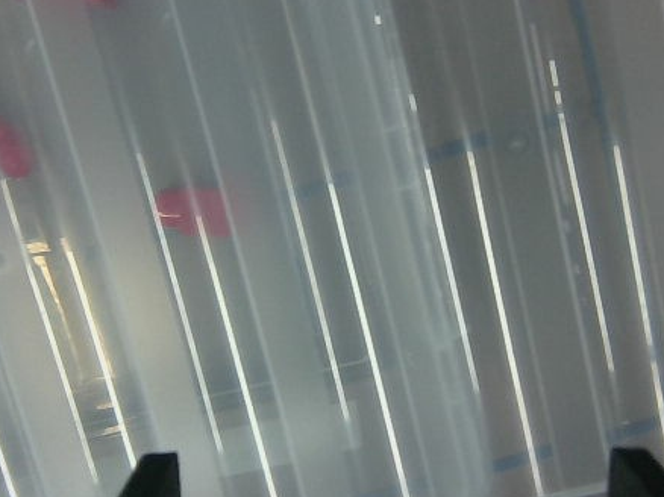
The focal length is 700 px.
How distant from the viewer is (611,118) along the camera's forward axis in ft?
0.988

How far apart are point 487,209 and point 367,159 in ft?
0.190

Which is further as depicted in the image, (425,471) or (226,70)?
(425,471)

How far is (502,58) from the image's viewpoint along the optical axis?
0.973ft

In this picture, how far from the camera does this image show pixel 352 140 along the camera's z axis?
0.304m

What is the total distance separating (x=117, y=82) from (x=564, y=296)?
0.719 ft

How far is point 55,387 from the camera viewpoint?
327mm

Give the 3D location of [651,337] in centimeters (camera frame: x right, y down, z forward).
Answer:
(14.6, 4.1, 32.1)

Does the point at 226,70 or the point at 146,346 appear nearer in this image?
the point at 226,70

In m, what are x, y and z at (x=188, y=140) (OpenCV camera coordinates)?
(-0.062, -0.047, 0.303)

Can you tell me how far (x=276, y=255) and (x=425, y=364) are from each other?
85 mm

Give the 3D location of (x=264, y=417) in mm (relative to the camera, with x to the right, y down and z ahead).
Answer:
(-31, 78, 329)

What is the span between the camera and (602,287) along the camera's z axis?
31.6 cm

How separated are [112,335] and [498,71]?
20.7 centimetres

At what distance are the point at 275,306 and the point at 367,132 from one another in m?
0.089

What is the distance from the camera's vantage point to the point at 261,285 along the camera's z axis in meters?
0.317

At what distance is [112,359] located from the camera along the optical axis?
1.063ft

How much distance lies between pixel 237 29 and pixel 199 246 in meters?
0.096

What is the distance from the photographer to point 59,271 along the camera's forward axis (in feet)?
1.036

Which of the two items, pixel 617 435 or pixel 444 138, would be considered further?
pixel 617 435

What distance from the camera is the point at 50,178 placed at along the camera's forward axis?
0.307m
